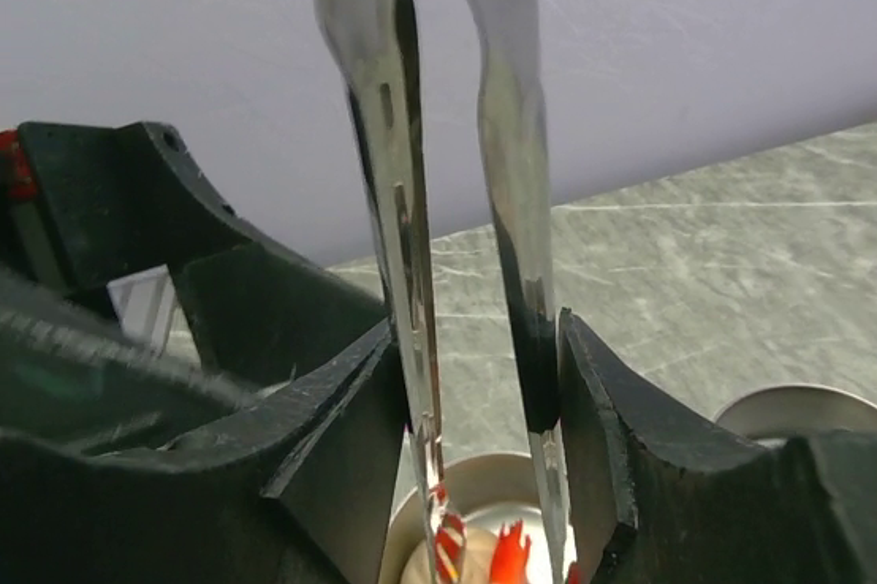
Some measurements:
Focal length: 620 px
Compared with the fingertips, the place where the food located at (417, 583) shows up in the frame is lower.
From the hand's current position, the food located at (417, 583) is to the left.
